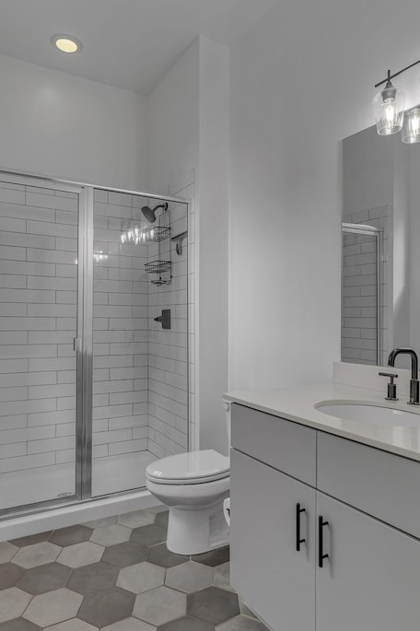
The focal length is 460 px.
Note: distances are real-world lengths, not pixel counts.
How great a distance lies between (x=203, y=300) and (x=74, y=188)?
3.37ft

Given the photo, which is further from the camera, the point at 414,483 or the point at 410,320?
the point at 410,320

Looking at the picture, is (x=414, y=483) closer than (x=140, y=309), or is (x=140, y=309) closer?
(x=414, y=483)

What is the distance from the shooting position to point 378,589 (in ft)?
3.66

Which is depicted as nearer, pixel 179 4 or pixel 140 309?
pixel 179 4

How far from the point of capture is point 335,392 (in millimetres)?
1858

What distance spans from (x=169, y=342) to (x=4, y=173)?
1418 mm

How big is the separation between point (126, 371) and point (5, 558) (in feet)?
4.30

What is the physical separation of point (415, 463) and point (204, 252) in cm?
207

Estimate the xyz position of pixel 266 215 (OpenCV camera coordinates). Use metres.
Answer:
(0.31, -0.56, 2.57)

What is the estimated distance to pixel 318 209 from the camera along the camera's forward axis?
2.20 metres

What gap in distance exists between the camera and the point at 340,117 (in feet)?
6.77

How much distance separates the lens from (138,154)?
365 centimetres

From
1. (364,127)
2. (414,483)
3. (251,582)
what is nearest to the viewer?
(414,483)

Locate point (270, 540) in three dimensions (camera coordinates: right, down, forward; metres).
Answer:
(0.20, 0.74, 1.52)

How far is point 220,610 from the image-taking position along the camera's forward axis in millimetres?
1814

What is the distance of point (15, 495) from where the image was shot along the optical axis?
2689 millimetres

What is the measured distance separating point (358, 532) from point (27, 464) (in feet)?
7.74

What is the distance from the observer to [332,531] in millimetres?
1269

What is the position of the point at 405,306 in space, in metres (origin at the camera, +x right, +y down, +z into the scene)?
(0.73, -0.04, 1.73)

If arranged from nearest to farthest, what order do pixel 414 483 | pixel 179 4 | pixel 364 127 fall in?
pixel 414 483 → pixel 364 127 → pixel 179 4

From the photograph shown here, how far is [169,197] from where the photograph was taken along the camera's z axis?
9.92 feet

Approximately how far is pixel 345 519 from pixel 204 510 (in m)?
1.18
